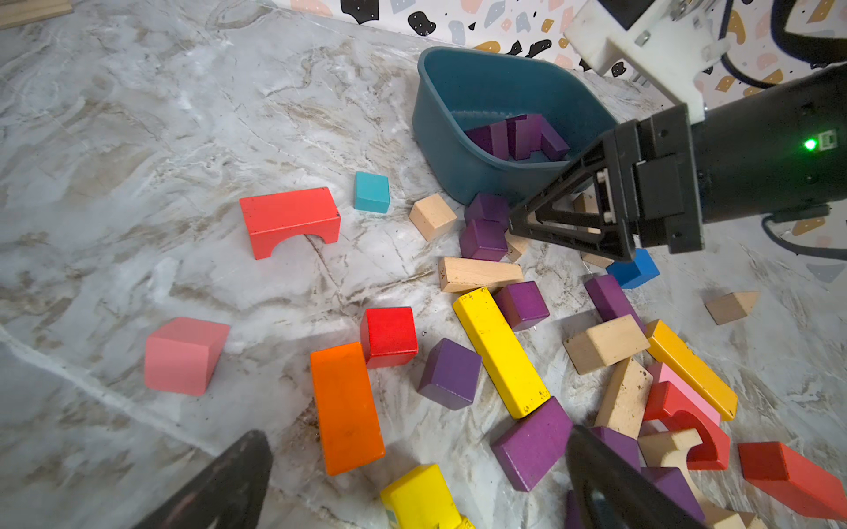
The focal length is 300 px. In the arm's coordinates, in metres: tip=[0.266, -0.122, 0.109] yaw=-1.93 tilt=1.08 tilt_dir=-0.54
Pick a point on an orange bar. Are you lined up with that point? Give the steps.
Orange bar: at (346, 407)
Spot straight below the gripper: (378, 453)
Offset right in the image ≈ -0.018 m
Offset up in the image ≈ 0.020 m
Image right, in the arm's axes = (cos(yaw), sin(yaw)) = (cos(-1.93), sin(-1.93)) = (-0.352, -0.936)
Image up, in the arm's axes = (-sin(yaw), cos(yaw)) = (0.936, -0.352)
Move = offset right * image right + offset up * image up = -0.018 * (-0.352, -0.936) + 0.020 * (0.936, -0.352) = (0.025, 0.010) m
New position = tip + move = (0.266, -0.122) + (0.025, 0.010) = (0.291, -0.112) m
Length of the move = sqrt(0.025^2 + 0.010^2) = 0.027 m
Lined up (within 0.02 m)? 0.027 >= 0.02, so no
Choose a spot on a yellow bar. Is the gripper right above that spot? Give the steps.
Yellow bar: at (500, 352)
Spot straight below the gripper: (378, 453)
Offset right in the image ≈ 0.086 m
Offset up in the image ≈ 0.061 m
Image right, in the arm's axes = (cos(yaw), sin(yaw)) = (cos(-1.93), sin(-1.93)) = (-0.352, -0.936)
Image up, in the arm's axes = (-sin(yaw), cos(yaw)) = (0.936, -0.352)
Move = offset right * image right + offset up * image up = 0.086 * (-0.352, -0.936) + 0.061 * (0.936, -0.352) = (0.027, -0.102) m
New position = tip + move = (0.266, -0.122) + (0.027, -0.102) = (0.293, -0.224) m
Length of the move = sqrt(0.027^2 + (-0.102)^2) = 0.106 m
Lined up (within 0.02 m)? 0.106 >= 0.02, so no
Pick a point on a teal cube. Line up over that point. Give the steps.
Teal cube: at (372, 192)
Spot straight below the gripper: (378, 453)
Offset right in the image ≈ -0.017 m
Offset up in the image ≈ 0.175 m
Image right, in the arm's axes = (cos(yaw), sin(yaw)) = (cos(-1.93), sin(-1.93)) = (-0.352, -0.936)
Image up, in the arm's axes = (-sin(yaw), cos(yaw)) = (0.936, -0.352)
Move = offset right * image right + offset up * image up = -0.017 * (-0.352, -0.936) + 0.175 * (0.936, -0.352) = (0.170, -0.046) m
New position = tip + move = (0.266, -0.122) + (0.170, -0.046) = (0.436, -0.168) m
Length of the move = sqrt(0.170^2 + (-0.046)^2) = 0.176 m
Already lined up (within 0.02 m)? 0.176 >= 0.02, so no
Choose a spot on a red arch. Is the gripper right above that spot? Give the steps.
Red arch: at (288, 220)
Spot straight below the gripper: (378, 453)
Offset right in the image ≈ -0.069 m
Offset up in the image ≈ 0.122 m
Image right, in the arm's axes = (cos(yaw), sin(yaw)) = (cos(-1.93), sin(-1.93)) = (-0.352, -0.936)
Image up, in the arm's axes = (-sin(yaw), cos(yaw)) = (0.936, -0.352)
Move = offset right * image right + offset up * image up = -0.069 * (-0.352, -0.936) + 0.122 * (0.936, -0.352) = (0.138, 0.022) m
New position = tip + move = (0.266, -0.122) + (0.138, 0.022) = (0.404, -0.100) m
Length of the move = sqrt(0.138^2 + 0.022^2) = 0.140 m
Lined up (within 0.02 m)? 0.140 >= 0.02, so no
